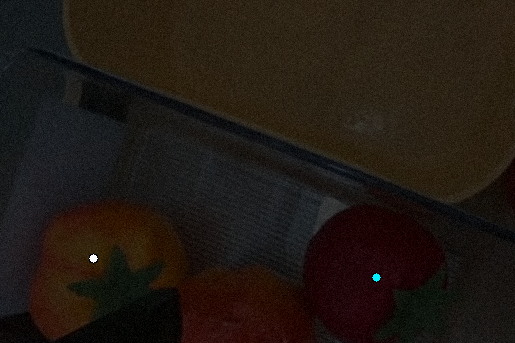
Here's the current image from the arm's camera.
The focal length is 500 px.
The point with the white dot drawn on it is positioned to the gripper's left.
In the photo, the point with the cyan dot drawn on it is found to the right of the gripper.
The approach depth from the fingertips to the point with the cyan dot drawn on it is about 9.3 cm.
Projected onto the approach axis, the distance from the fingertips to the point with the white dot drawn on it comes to 11.4 cm.
